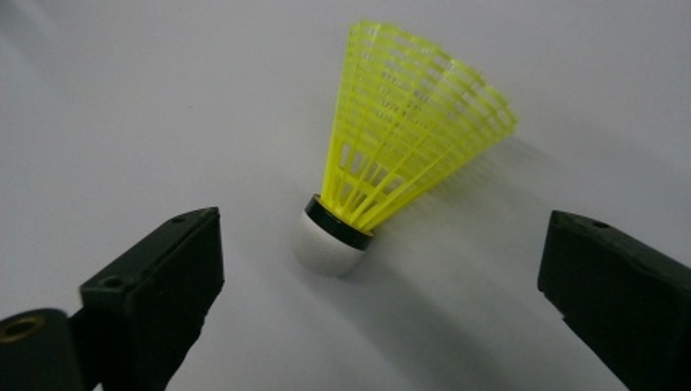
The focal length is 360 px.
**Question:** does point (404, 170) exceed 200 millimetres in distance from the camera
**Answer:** No

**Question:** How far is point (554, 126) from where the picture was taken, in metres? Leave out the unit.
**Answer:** 0.137

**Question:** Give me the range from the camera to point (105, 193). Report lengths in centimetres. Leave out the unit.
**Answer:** 17.5

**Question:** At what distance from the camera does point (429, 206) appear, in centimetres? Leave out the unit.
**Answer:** 13.8

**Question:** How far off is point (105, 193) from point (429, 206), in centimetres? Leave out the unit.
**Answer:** 15.7

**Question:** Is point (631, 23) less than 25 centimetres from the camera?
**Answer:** Yes

